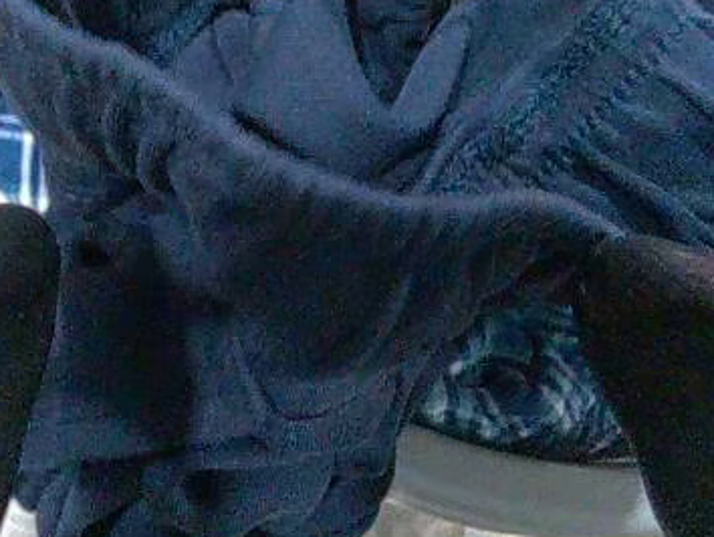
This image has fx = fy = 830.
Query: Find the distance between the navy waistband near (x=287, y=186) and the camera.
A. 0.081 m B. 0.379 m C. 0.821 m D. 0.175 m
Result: A
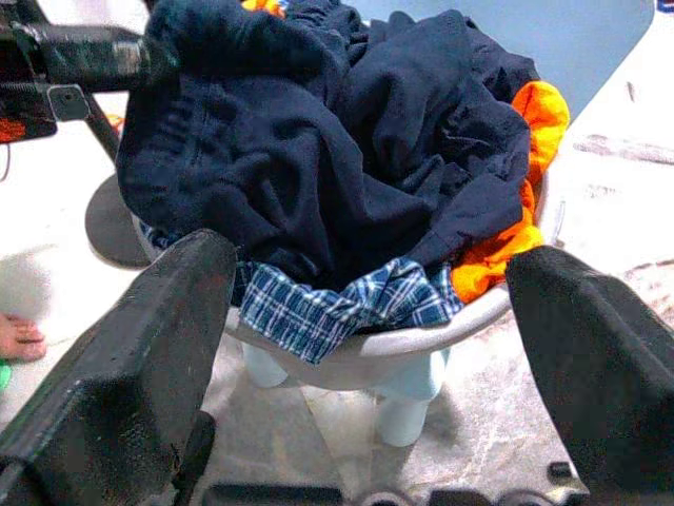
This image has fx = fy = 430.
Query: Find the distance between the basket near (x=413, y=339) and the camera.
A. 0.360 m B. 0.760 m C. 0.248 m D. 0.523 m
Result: C
